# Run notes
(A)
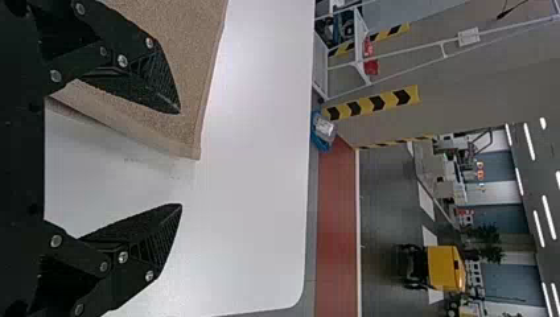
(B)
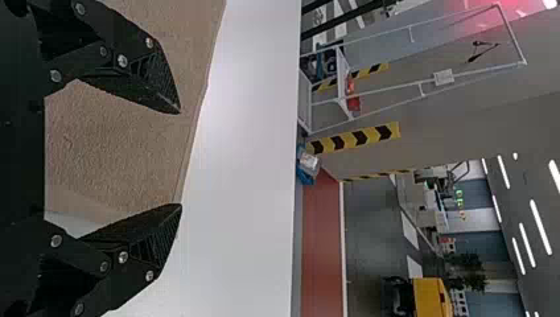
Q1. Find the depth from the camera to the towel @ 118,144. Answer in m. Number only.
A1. 0.27

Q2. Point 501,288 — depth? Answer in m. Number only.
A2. 11.30

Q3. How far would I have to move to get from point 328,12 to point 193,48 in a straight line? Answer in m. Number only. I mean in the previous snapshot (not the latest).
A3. 2.92

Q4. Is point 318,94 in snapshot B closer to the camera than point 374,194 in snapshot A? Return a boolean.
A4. true

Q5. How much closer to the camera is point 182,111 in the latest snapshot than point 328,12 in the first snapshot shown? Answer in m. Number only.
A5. 2.54

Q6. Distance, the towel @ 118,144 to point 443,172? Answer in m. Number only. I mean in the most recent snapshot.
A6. 10.85

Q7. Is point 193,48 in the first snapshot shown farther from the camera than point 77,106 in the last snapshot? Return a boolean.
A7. true

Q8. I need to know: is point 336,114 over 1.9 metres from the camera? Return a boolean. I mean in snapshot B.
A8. true

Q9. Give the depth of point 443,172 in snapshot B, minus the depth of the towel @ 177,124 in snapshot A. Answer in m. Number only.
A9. 9.29

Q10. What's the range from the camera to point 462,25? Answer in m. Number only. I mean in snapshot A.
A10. 2.06

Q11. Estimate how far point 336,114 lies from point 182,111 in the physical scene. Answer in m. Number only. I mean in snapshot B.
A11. 2.26

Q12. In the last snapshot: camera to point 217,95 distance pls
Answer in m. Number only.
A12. 0.41

